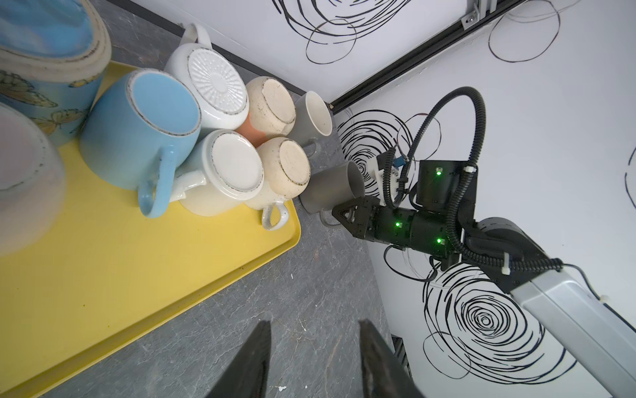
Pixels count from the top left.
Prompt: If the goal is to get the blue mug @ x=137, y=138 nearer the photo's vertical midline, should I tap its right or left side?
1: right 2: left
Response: 2

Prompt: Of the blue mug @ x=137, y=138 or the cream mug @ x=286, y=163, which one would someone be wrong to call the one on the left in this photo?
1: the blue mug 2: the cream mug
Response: 2

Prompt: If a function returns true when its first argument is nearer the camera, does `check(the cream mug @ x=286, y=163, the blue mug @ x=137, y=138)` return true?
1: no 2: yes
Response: 1

